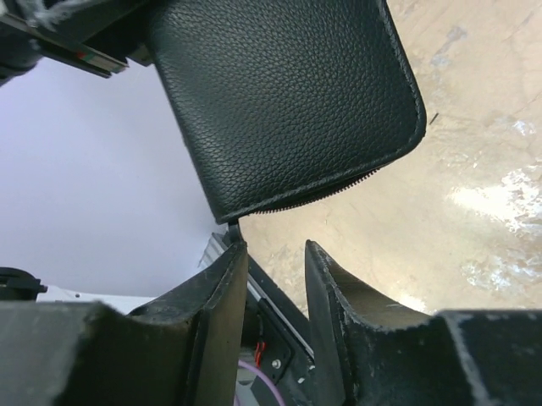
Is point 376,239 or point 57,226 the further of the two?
point 57,226

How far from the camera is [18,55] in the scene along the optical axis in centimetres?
17.6

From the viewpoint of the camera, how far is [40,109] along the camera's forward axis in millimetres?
554

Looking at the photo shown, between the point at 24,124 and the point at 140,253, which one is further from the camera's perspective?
the point at 140,253

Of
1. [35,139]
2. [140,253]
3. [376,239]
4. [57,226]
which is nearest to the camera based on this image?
[376,239]

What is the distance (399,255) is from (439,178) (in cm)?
10.6

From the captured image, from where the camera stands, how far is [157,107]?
65.1 cm

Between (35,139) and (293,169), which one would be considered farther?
(35,139)

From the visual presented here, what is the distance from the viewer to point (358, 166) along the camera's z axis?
0.465 ft

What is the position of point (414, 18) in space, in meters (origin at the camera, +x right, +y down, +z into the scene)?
(0.209, -0.291, 0.504)

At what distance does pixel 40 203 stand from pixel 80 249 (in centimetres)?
11.9

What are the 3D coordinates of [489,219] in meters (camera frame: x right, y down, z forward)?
(0.225, 0.012, 0.351)

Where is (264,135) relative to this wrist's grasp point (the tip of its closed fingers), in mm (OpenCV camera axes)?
(-5, -51, 1)

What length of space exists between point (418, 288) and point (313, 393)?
213mm

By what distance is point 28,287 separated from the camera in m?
0.389

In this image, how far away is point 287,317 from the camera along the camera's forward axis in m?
0.552

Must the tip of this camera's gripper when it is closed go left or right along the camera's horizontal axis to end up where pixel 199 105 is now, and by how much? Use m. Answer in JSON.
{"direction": "left", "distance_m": 0.036}

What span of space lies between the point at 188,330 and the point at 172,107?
5.31 inches

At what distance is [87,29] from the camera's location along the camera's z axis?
0.493 ft

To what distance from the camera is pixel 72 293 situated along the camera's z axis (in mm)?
422

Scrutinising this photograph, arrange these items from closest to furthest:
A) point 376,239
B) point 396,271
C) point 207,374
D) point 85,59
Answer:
point 207,374 → point 85,59 → point 396,271 → point 376,239

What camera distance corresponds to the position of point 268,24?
14.4cm

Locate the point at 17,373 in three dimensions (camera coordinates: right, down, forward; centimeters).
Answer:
(-2.4, 1.5, 3.0)

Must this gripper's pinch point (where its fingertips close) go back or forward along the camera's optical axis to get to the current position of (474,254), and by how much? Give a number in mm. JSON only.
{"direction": "forward", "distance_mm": 203}

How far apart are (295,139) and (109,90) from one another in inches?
22.78

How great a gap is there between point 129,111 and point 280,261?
1.320 feet

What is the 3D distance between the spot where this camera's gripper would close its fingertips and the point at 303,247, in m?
0.421
